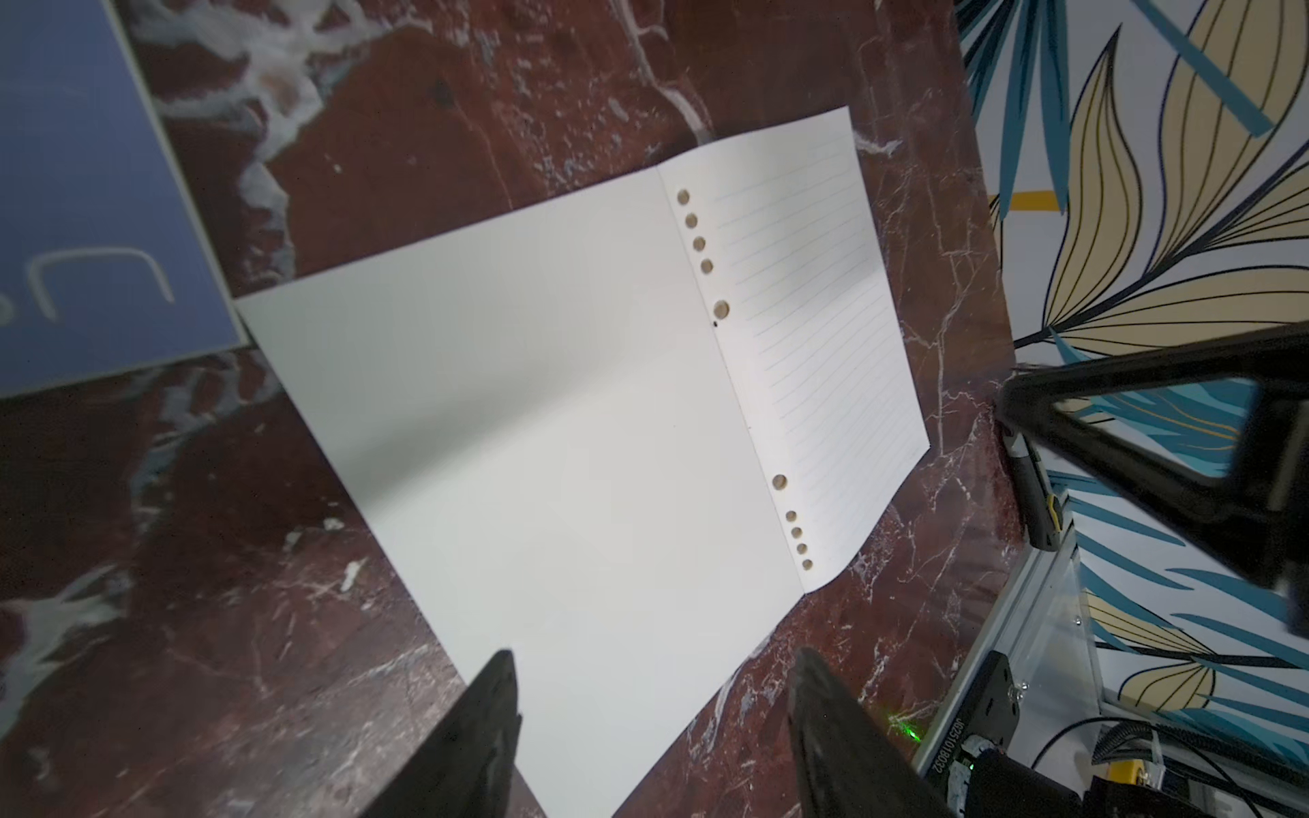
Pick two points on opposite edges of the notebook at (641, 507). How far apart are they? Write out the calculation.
True size ≈ 21.0 cm
Edge pixels: (541, 204), (705, 701)
Size in the image = √((705 - 541)² + (701 - 204)²) = 523 px
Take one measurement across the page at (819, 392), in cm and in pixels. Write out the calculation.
True size ≈ 22.6 cm
Edge pixels: (751, 133), (860, 546)
Size in the image = √((860 - 751)² + (546 - 133)²) = 427 px
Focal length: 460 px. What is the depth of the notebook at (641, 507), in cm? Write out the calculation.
Distance = focal length · true size / size in the image = 460 · 21.0 / 523 = 18.5 cm
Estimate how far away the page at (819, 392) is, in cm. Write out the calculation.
Distance = focal length · true size / size in the image = 460 · 22.6 / 427 = 24.3 cm
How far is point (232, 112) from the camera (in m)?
0.12
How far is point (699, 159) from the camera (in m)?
0.21
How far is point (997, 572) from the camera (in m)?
0.40
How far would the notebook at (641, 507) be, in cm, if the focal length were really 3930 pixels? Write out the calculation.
Distance = focal length · true size / size in the image = 3930 · 21.0 / 523 = 157.8 cm
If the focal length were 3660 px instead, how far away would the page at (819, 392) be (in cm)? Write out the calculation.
Distance = focal length · true size / size in the image = 3660 · 22.6 / 427 = 193.7 cm
